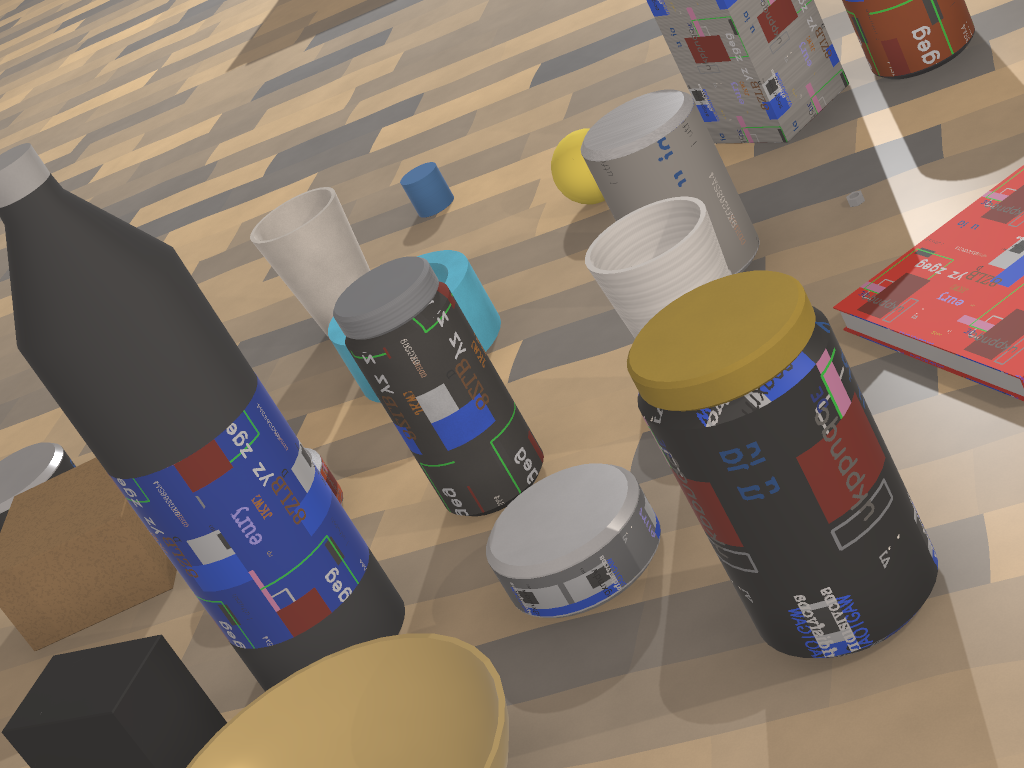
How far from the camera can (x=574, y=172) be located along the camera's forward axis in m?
1.245

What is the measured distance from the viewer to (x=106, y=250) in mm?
827

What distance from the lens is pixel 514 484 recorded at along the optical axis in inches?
38.66

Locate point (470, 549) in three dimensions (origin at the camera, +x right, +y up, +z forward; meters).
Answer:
(-0.023, -0.090, 0.973)

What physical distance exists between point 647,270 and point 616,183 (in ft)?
0.557

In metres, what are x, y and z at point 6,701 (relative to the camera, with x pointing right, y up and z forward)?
(-0.306, -0.192, 1.080)

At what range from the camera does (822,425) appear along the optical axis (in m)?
0.705

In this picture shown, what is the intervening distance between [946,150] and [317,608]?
0.486 metres

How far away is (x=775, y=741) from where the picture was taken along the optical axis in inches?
28.99

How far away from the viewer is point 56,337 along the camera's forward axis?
823mm

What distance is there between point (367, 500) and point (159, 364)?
0.264 meters

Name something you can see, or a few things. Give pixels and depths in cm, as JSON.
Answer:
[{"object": "cup", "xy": [312, 250], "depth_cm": 124.8}]

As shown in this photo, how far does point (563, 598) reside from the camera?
866mm

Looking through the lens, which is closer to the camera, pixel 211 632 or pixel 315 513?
pixel 315 513

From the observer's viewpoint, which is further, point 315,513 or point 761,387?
point 315,513

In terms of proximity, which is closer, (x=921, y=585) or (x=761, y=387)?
(x=761, y=387)

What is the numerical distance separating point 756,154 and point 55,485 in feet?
1.701

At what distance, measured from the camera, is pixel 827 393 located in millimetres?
705
